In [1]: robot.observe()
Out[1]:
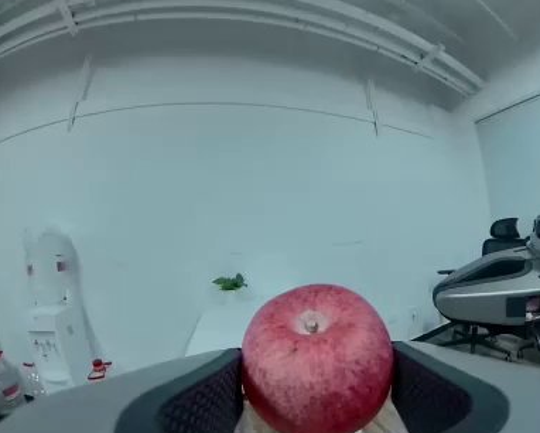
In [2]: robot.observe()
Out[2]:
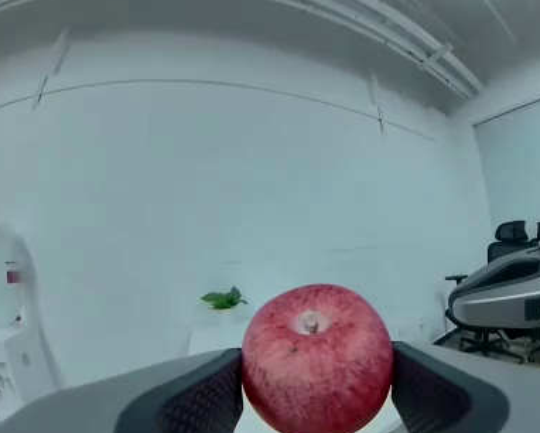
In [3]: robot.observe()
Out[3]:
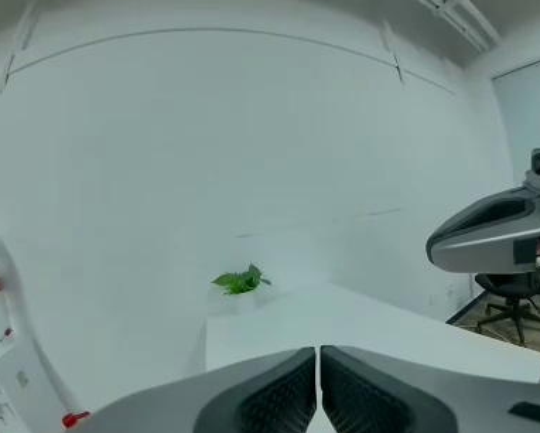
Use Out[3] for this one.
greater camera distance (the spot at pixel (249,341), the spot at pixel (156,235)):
The spot at pixel (156,235)
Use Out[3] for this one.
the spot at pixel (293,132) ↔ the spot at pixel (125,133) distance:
0.73 m
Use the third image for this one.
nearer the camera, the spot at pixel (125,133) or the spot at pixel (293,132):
The spot at pixel (125,133)
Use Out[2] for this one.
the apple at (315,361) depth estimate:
0.07 m
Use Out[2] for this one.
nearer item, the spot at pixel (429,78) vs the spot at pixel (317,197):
The spot at pixel (317,197)
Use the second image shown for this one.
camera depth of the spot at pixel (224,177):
1.15 m
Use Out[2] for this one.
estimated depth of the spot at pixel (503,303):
0.09 m
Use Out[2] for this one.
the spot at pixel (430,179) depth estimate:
1.63 m
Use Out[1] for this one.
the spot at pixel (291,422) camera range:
0.06 m
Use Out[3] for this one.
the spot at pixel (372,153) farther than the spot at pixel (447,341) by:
0.78 m
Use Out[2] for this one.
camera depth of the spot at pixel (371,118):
1.52 m
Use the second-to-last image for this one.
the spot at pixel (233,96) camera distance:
1.24 m
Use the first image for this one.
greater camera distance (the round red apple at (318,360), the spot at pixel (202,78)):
The spot at pixel (202,78)
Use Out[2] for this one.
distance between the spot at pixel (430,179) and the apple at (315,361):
2.17 m
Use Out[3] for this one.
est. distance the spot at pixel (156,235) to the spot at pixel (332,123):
0.98 m
